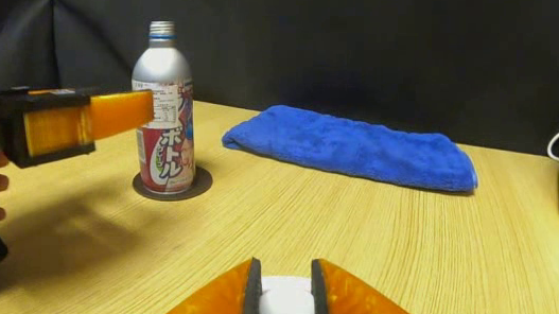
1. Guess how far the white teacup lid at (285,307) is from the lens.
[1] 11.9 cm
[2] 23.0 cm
1
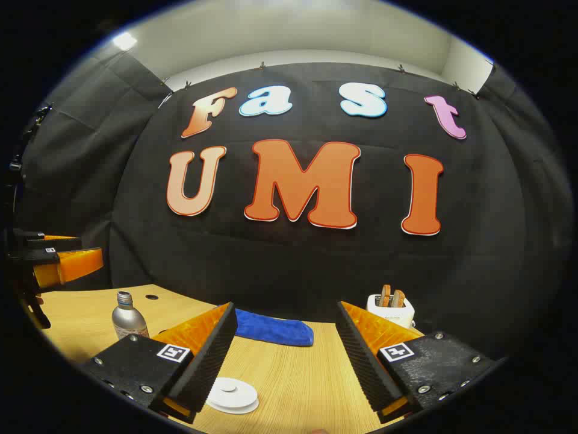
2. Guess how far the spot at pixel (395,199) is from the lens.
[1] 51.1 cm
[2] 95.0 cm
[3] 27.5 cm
1
